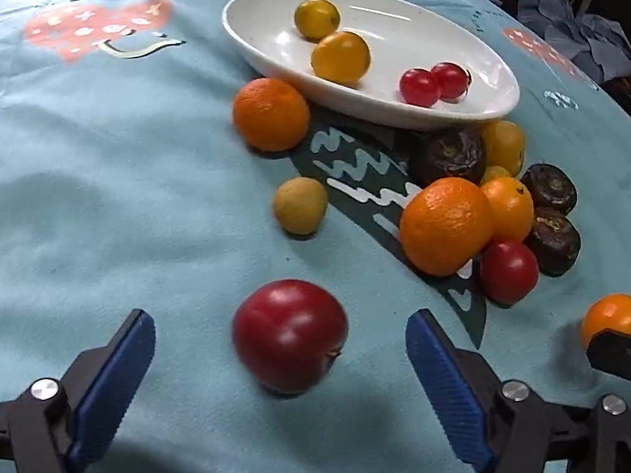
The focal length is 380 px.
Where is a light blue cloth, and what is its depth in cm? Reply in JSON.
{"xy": [62, 202], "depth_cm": 17.3}
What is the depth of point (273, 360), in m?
0.11
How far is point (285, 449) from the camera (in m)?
0.11
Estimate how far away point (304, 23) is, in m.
0.30
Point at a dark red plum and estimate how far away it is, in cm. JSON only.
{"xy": [289, 333], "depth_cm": 11.3}
